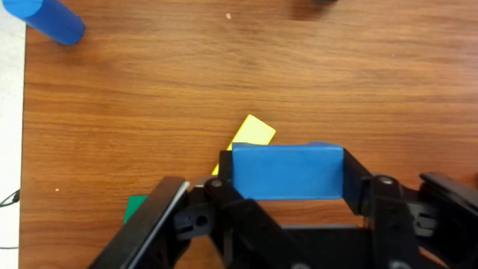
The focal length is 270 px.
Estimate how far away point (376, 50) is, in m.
0.272
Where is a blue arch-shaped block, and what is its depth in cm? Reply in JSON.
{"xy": [287, 172], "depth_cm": 15.4}
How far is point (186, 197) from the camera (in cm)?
11.5
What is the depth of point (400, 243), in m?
0.080
